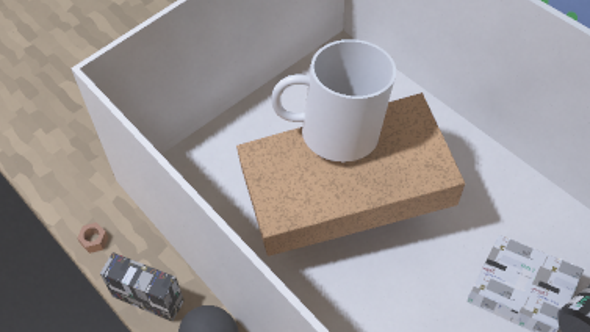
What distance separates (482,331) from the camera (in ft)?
2.650

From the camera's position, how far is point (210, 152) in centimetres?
95.1

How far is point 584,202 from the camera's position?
0.893 meters

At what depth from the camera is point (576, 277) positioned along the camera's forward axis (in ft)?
2.662

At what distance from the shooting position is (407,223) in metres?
0.885

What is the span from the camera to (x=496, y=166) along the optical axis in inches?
36.58

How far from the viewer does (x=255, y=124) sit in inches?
38.44
